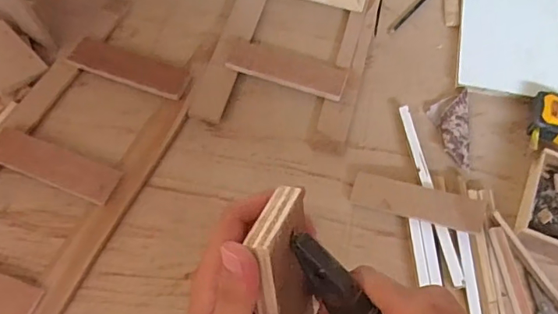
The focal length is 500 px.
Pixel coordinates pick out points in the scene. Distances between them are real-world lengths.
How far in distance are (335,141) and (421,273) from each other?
0.791 ft

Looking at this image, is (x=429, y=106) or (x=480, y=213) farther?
(x=429, y=106)

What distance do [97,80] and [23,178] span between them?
0.193 metres

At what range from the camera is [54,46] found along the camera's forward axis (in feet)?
2.922

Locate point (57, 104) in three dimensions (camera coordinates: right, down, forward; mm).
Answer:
(-355, -86, 840)

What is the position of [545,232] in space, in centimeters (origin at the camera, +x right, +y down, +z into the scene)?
(38.3, 10.9, 69.1)

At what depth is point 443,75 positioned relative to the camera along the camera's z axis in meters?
0.836

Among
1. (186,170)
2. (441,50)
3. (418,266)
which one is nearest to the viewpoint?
(418,266)

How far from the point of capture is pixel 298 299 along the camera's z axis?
300 mm

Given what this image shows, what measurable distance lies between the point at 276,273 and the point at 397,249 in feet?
1.560

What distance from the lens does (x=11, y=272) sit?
0.728 metres

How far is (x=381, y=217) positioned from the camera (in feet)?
2.365

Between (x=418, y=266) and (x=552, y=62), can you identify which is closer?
(x=418, y=266)

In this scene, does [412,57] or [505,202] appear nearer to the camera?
[505,202]

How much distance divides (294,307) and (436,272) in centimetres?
43.9

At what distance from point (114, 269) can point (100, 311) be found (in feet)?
0.184

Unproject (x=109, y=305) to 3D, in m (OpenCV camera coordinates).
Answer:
(-0.227, 0.199, 0.701)

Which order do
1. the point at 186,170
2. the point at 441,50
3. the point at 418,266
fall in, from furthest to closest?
1. the point at 441,50
2. the point at 186,170
3. the point at 418,266

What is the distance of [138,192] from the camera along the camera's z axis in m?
0.764

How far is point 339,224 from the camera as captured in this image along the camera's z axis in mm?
733

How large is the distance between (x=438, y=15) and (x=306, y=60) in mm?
275

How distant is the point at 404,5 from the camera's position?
35.99 inches

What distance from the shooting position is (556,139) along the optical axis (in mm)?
758
